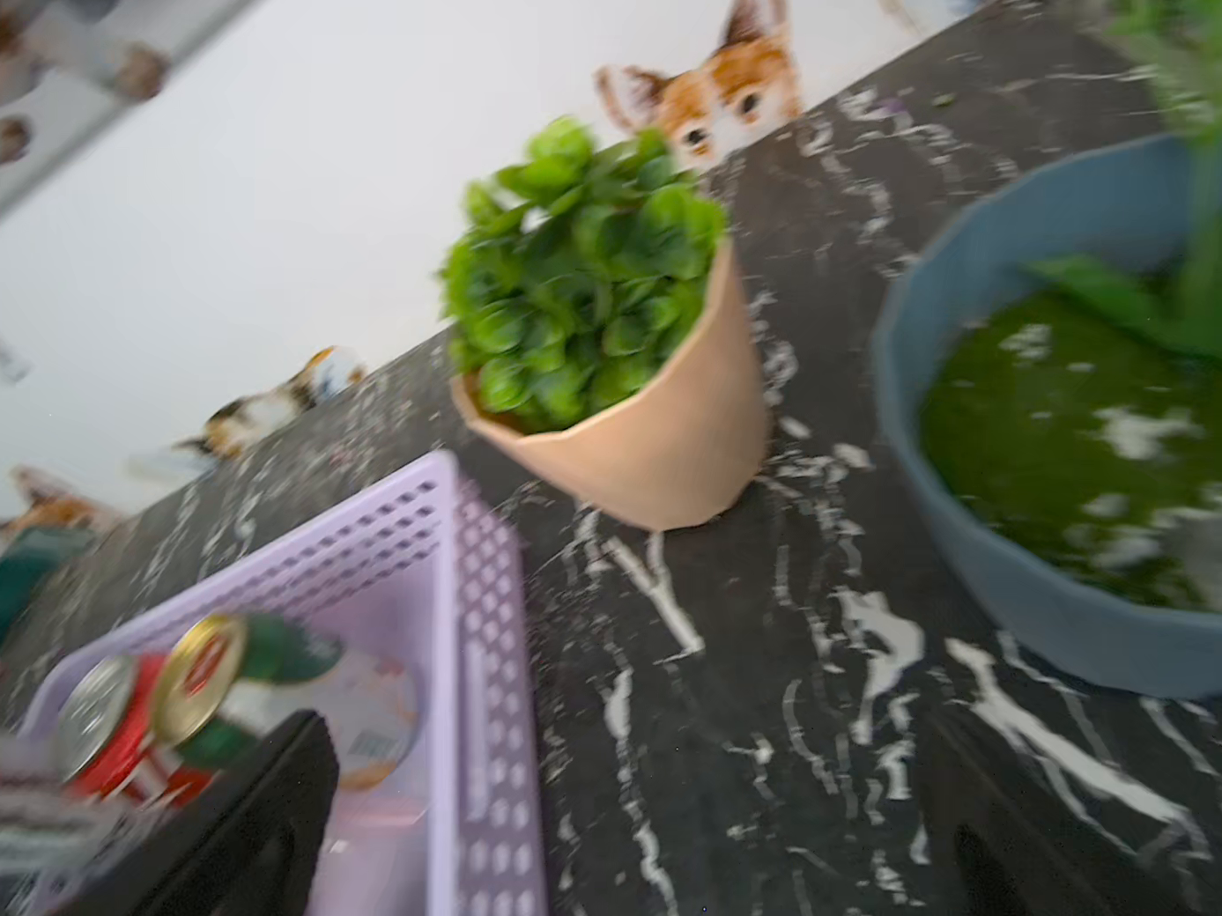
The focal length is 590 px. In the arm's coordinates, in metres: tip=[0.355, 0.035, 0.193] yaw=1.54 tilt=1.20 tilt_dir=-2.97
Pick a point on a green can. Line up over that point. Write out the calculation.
Green can: at (254, 668)
Where the gripper would land: (853, 843)
Error right in the image ≈ -0.225 m
Error up in the image ≈ 0.058 m
Image right, in the arm's axes = (cos(yaw), sin(yaw)) = (cos(1.54), sin(1.54)) = (0.031, 1.000)
Image up, in the arm's axes = (-sin(yaw), cos(yaw)) = (-1.000, 0.031)
Move = error right * image right + error up * image up = -0.225 * (0.031, 1.000) + 0.058 * (-1.000, 0.031) = (-0.065, -0.223) m
New position = tip + move = (0.355, 0.035) + (-0.065, -0.223) = (0.290, -0.188) m
Distance to move = sqrt((-0.065)^2 + (-0.223)^2) = 0.232 m
Lined up already (within 0.02 m)? 0.232 >= 0.02, so no
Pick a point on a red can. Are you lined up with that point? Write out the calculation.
Red can: at (113, 759)
Where the gripper would land: (853, 843)
Error right in the image ≈ -0.309 m
Error up in the image ≈ 0.030 m
Image right, in the arm's axes = (cos(yaw), sin(yaw)) = (cos(1.54), sin(1.54)) = (0.031, 1.000)
Image up, in the arm's axes = (-sin(yaw), cos(yaw)) = (-1.000, 0.031)
Move = error right * image right + error up * image up = -0.309 * (0.031, 1.000) + 0.030 * (-1.000, 0.031) = (-0.040, -0.308) m
New position = tip + move = (0.355, 0.035) + (-0.040, -0.308) = (0.315, -0.273) m
Distance to move = sqrt((-0.040)^2 + (-0.308)^2) = 0.311 m
Lined up (within 0.02 m)? 0.311 >= 0.02, so no
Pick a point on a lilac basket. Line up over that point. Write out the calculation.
Lilac basket: at (400, 568)
Where the gripper would land: (853, 843)
Error right in the image ≈ -0.246 m
Error up in the image ≈ 0.140 m
Image right, in the arm's axes = (cos(yaw), sin(yaw)) = (cos(1.54), sin(1.54)) = (0.031, 1.000)
Image up, in the arm's axes = (-sin(yaw), cos(yaw)) = (-1.000, 0.031)
Move = error right * image right + error up * image up = -0.246 * (0.031, 1.000) + 0.140 * (-1.000, 0.031) = (-0.148, -0.242) m
New position = tip + move = (0.355, 0.035) + (-0.148, -0.242) = (0.207, -0.207) m
Distance to move = sqrt((-0.148)^2 + (-0.242)^2) = 0.284 m
Lined up already (within 0.02 m)? 0.284 >= 0.02, so no
